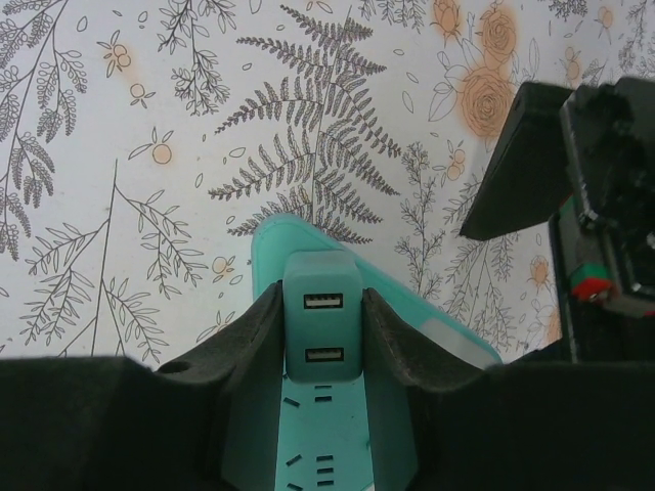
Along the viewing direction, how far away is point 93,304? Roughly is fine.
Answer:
17 centimetres
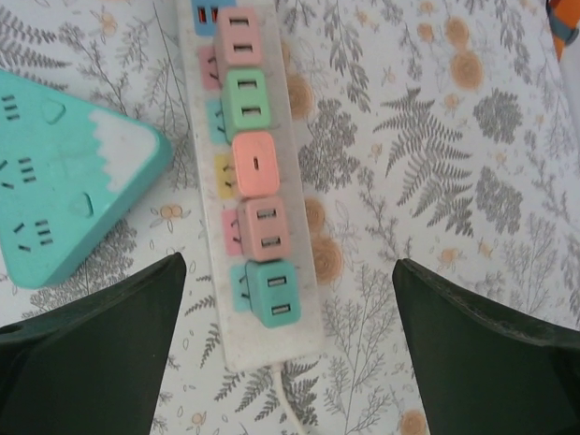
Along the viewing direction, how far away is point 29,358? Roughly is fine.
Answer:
6 centimetres
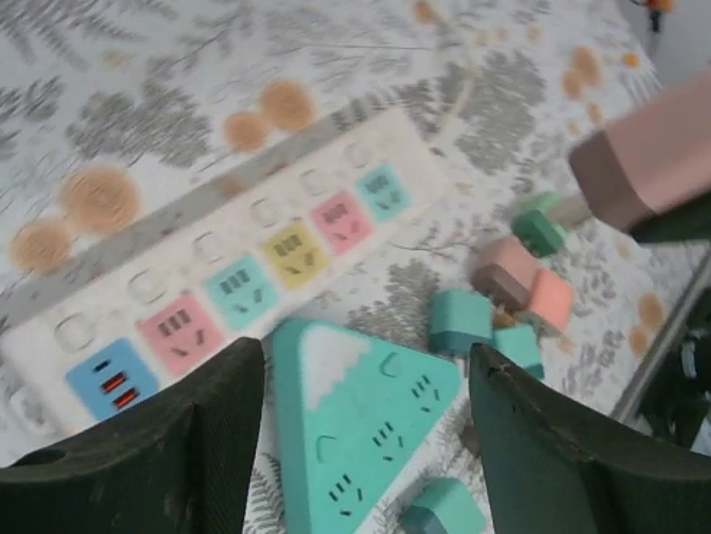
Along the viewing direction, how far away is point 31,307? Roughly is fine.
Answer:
30 centimetres
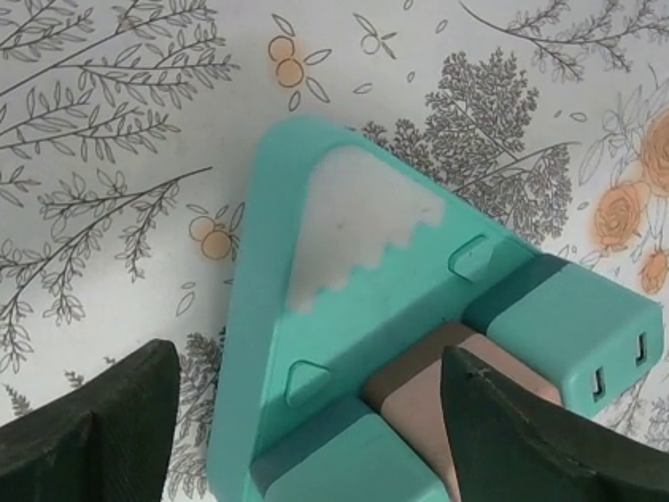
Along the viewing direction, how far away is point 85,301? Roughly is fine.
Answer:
19 centimetres
